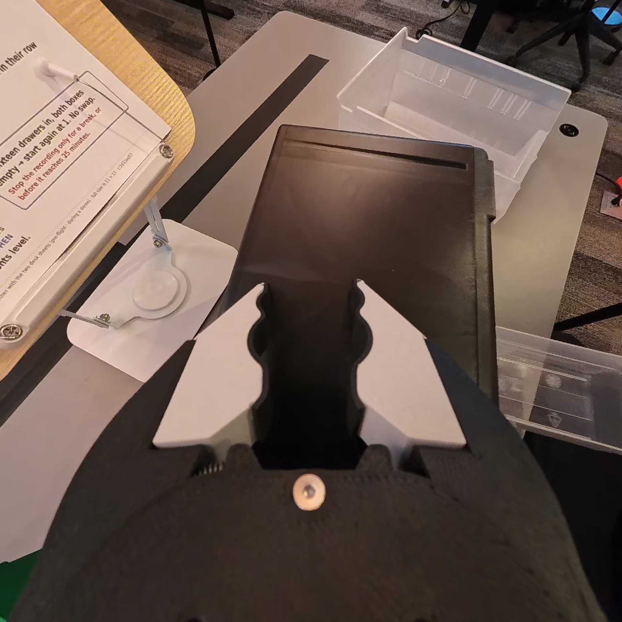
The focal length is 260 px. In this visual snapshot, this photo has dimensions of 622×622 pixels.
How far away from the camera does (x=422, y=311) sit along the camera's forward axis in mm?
151

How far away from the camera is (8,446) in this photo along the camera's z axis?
12.50 inches

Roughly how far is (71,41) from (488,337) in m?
0.38

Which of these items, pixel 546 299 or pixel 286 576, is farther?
pixel 546 299

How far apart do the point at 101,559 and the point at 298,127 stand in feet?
0.79

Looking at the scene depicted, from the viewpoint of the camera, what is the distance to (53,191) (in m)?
0.21

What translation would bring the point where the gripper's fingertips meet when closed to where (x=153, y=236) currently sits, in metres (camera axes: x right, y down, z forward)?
(-0.229, -0.093, 0.227)

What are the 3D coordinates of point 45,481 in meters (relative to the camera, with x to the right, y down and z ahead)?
(-0.311, 0.200, 0.306)

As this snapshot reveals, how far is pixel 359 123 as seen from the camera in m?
0.40

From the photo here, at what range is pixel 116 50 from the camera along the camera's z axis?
0.762ft

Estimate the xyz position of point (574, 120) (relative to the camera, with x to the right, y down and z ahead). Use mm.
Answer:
(516, -373, 511)

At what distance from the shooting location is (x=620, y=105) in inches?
60.83

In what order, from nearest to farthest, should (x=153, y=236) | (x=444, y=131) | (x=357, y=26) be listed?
(x=153, y=236) → (x=444, y=131) → (x=357, y=26)

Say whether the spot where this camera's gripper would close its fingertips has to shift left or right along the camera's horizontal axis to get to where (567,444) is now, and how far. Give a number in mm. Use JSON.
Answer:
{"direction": "right", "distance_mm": 328}

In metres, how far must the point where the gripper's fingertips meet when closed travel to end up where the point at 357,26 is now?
2.52

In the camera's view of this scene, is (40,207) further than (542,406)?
No

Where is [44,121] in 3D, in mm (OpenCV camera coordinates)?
(-207, -147, 203)

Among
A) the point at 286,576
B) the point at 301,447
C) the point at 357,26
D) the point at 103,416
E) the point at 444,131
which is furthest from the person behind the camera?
the point at 357,26

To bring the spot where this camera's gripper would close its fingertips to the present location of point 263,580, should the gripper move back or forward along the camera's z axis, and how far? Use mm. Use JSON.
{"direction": "back", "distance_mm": 112}

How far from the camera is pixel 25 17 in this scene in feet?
0.64

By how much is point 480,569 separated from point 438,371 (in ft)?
0.15

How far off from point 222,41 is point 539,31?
2.13m

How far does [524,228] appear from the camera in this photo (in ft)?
1.40

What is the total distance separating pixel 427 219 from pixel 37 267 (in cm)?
28.9

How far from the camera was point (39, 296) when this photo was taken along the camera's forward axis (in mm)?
191

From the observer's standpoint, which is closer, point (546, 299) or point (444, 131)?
point (546, 299)

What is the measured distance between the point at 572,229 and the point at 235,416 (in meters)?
0.60
